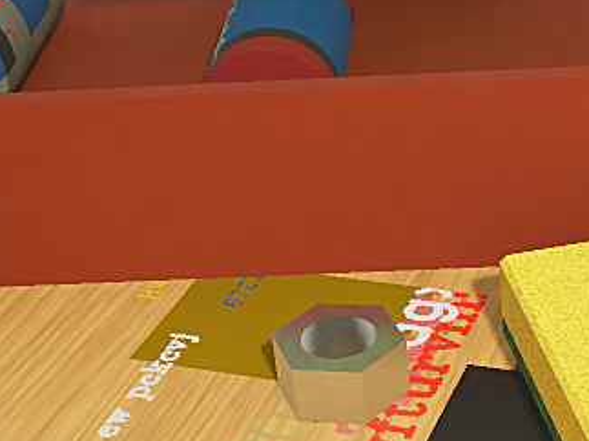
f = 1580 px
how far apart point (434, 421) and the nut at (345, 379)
I'd say 0.032 metres.
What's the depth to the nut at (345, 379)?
Approximately 0.496 metres.
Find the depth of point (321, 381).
It's about 0.498 metres away.
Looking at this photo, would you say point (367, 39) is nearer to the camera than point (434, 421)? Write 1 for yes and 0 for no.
0
